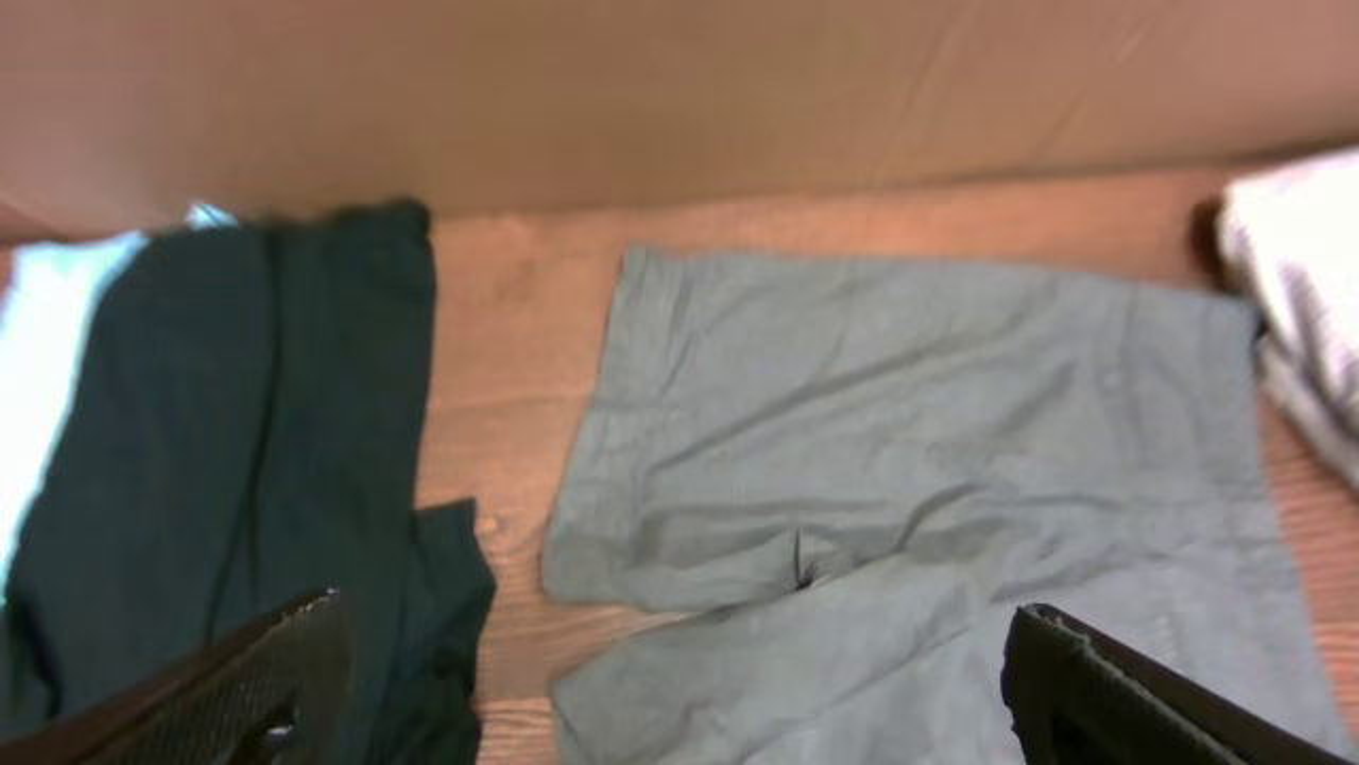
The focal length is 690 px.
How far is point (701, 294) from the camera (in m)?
0.560
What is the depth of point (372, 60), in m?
0.406
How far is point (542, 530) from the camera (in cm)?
49.7
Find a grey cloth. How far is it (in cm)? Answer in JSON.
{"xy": [907, 445], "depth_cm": 52.2}
